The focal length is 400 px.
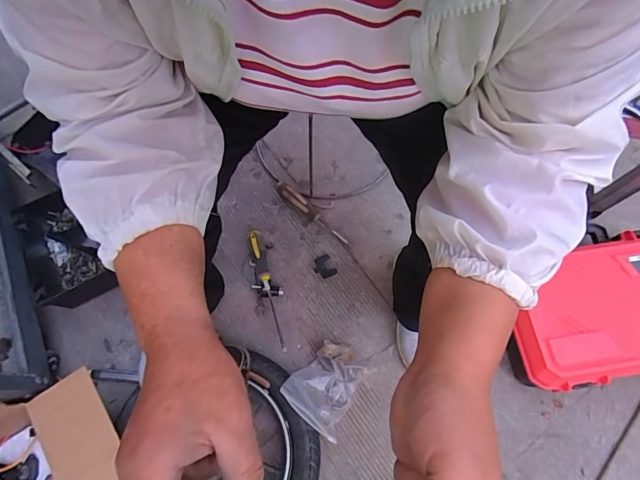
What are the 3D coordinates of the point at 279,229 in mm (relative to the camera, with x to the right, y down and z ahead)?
(-91, -24, 884)

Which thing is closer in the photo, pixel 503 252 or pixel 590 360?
pixel 503 252

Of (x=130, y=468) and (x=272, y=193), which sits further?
(x=272, y=193)

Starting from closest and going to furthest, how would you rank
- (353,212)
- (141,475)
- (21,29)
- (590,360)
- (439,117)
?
(141,475) < (21,29) < (439,117) < (590,360) < (353,212)

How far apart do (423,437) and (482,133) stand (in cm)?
22.0

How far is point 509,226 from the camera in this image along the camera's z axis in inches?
10.68

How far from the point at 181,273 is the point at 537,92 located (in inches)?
10.60

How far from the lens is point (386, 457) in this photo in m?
0.73

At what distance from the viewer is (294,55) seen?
0.29 metres

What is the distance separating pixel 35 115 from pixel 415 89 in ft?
3.10

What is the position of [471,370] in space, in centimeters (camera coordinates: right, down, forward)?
(9.3, 8.0, 24.4)

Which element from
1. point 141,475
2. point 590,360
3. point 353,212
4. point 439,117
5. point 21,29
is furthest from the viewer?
point 353,212

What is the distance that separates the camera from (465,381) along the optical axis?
238mm

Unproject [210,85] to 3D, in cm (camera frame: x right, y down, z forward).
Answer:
(-9.0, -12.7, 32.7)

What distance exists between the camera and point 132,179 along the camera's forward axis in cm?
27.8

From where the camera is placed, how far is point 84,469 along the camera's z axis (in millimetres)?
598

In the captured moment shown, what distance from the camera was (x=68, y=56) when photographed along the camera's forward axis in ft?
0.86

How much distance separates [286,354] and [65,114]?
0.60 meters

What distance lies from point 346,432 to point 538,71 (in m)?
0.68

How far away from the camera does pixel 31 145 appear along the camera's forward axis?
2.872ft

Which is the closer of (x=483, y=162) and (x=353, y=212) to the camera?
(x=483, y=162)

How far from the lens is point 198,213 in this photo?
1.042 ft

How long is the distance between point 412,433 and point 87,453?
0.59 m
